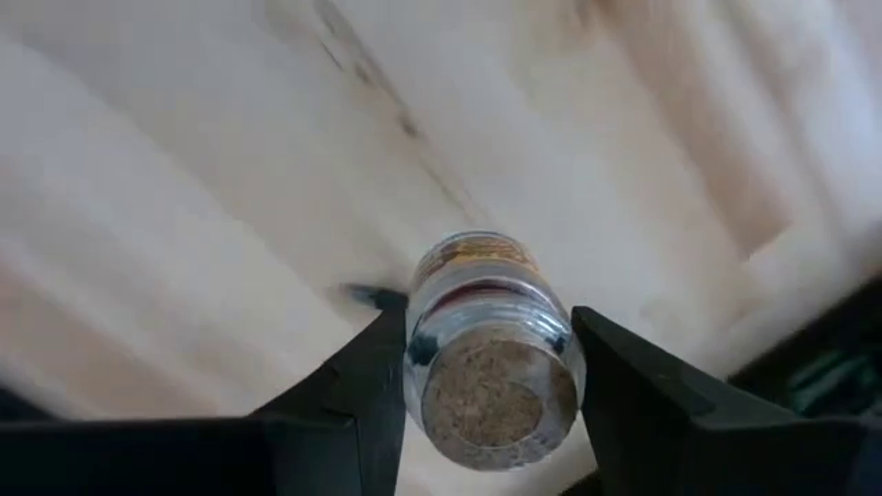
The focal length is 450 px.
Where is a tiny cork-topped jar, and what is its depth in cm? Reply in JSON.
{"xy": [494, 358], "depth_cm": 7.4}
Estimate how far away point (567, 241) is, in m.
0.212
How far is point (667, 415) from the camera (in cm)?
6.4
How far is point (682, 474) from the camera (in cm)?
6.1
